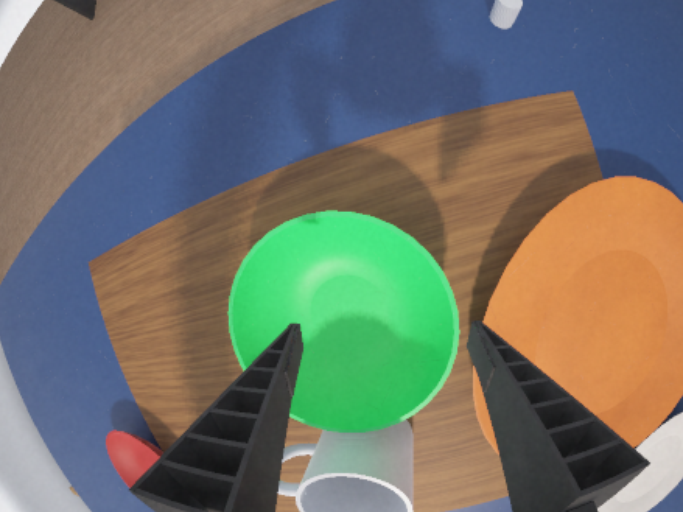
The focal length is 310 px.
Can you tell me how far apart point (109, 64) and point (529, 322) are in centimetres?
237.2

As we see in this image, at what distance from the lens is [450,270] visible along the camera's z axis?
201 millimetres

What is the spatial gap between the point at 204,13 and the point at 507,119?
1.77 m

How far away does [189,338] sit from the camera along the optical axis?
25.0 cm

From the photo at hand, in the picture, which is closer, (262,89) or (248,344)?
(248,344)

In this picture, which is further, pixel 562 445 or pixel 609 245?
pixel 609 245

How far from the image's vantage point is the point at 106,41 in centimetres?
134.5

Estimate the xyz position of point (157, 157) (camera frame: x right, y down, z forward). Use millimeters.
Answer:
(-168, -88, 240)

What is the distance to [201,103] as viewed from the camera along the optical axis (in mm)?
227

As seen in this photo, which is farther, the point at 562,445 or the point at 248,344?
the point at 248,344

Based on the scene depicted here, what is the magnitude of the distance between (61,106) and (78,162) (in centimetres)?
66.9

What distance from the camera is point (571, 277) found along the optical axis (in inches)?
7.04

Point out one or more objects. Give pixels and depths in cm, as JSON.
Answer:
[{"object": "bowl", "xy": [349, 318], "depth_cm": 21.4}, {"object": "plate", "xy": [609, 302], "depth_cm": 17.3}, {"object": "cap", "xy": [506, 8], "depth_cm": 14.8}, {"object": "mug", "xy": [357, 497], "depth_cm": 19.0}]

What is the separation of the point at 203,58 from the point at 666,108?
1658 mm

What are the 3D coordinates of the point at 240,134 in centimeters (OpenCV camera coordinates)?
(-8.0, -9.4, 22.2)

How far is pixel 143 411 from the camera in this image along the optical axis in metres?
0.28

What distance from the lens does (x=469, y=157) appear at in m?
0.19

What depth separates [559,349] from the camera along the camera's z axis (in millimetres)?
185
